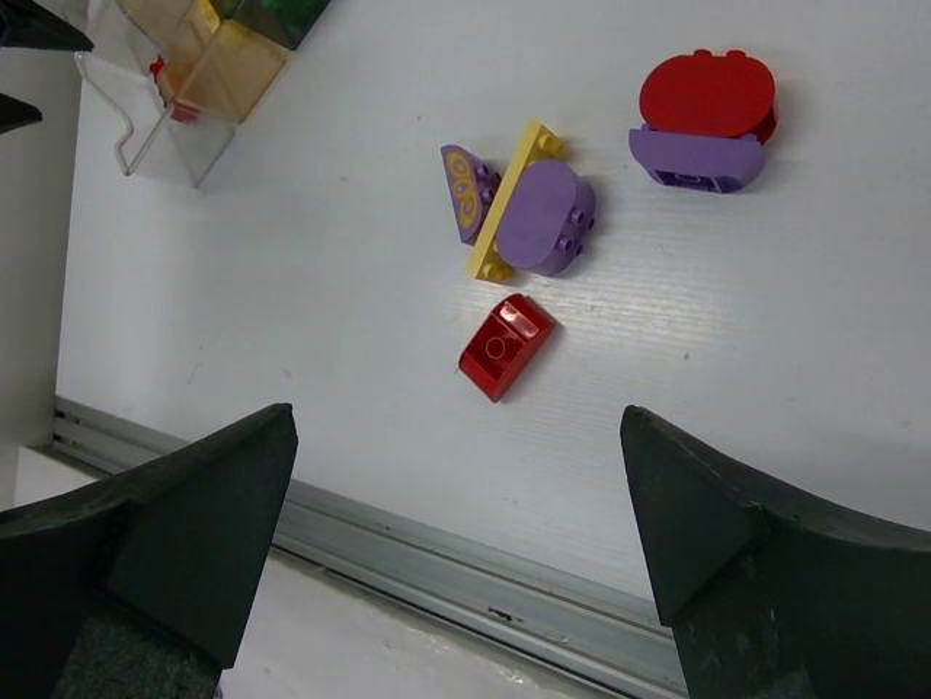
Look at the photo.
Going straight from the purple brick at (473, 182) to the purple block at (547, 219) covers 55 mm.
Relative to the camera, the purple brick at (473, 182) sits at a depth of 341 mm.
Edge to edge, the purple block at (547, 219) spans 47 mm.
